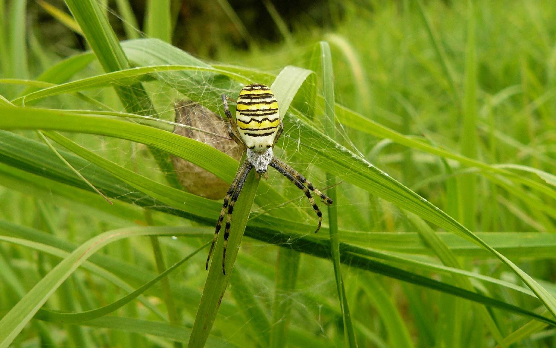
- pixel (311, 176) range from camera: 0.097 m
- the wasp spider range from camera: 0.090 m
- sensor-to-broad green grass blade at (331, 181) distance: 0.086 m
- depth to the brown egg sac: 0.082 m
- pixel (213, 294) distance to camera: 0.068 m
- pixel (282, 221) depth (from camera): 0.082 m
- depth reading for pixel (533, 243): 0.085 m
